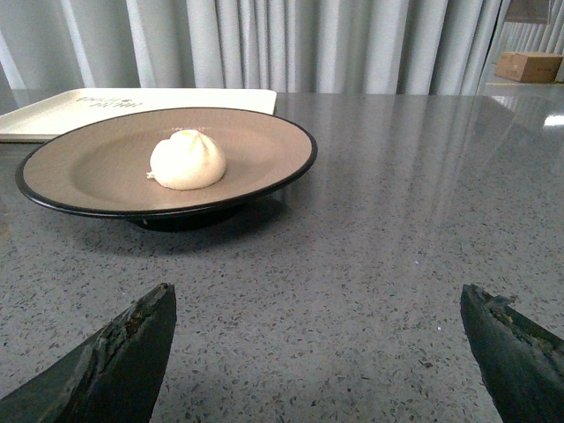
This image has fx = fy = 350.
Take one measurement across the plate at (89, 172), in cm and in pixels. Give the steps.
Actual size ≈ 21.1 cm
Opposite edges: (17, 182), (315, 145)
Apparent size = √((315 − 17)² + (182 − 145)²) = 300 px
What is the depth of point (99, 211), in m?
0.201
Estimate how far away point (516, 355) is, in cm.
7.8
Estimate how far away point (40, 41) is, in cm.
69.8
